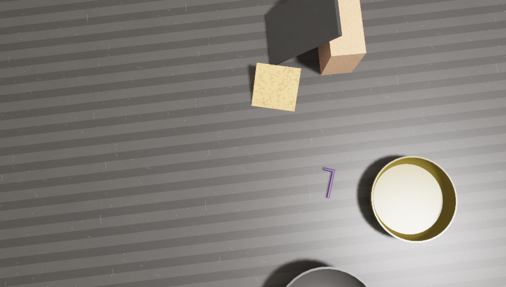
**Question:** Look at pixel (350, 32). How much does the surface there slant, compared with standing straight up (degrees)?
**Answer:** 90

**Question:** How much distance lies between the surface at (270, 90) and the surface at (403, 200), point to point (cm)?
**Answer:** 27.3

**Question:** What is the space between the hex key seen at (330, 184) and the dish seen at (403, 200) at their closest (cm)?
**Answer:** 5.9

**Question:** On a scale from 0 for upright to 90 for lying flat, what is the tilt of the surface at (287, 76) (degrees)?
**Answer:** 64

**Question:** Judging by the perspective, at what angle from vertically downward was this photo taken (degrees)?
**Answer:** 8

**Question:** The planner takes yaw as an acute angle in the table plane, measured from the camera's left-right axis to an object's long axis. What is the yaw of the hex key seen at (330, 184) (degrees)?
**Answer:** 77

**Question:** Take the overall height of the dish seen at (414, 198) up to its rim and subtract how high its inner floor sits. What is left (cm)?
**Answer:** 2.6

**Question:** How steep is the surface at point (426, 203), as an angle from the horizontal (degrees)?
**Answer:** 0

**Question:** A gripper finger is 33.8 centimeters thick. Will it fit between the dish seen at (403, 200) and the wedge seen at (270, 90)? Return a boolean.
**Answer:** False

